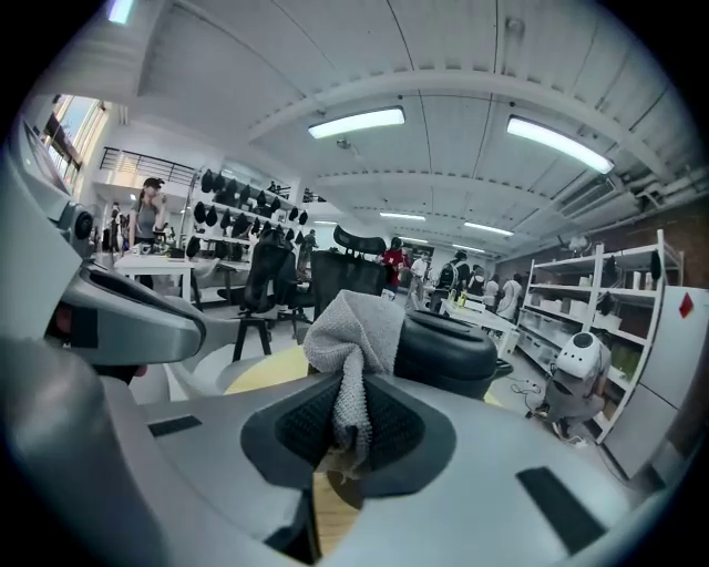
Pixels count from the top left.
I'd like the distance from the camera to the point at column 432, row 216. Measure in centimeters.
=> Its depth is about 441.6 cm.
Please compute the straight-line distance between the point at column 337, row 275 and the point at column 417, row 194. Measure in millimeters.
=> Best guess: 3647 mm.
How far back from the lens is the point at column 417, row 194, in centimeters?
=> It's roughly 353.2 cm from the lens.
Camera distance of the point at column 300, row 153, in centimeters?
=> It's roughly 265.4 cm from the lens.
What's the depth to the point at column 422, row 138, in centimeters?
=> The depth is 181.6 cm.
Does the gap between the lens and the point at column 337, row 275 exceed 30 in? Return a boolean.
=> True
